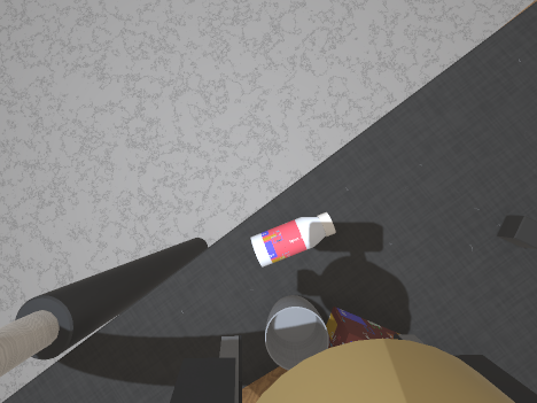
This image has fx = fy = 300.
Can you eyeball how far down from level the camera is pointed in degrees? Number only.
88
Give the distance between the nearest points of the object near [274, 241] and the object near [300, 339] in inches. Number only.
1.9
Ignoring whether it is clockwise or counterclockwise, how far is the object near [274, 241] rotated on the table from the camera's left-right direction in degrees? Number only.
22
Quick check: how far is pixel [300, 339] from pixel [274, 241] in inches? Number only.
5.8
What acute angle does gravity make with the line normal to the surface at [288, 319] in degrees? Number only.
0
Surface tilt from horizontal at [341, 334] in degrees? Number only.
90
